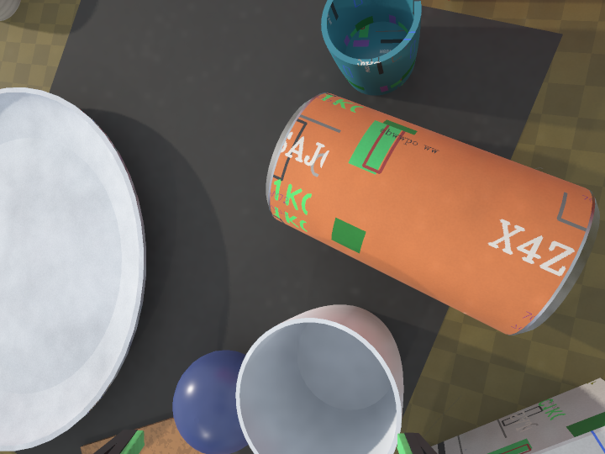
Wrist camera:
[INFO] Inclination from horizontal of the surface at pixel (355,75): 87 deg
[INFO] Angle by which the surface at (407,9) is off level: 87 deg
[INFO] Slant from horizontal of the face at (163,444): 0 deg
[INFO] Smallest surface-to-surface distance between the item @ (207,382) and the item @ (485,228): 7 centimeters
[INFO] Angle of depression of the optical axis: 73 deg
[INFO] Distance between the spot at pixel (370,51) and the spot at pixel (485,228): 12 centimeters
